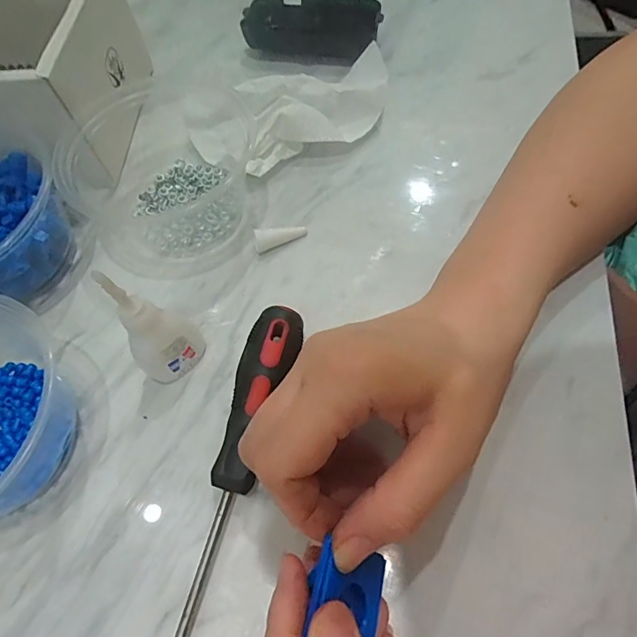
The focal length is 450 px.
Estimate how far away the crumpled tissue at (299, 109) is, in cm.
32.4
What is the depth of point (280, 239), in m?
0.283
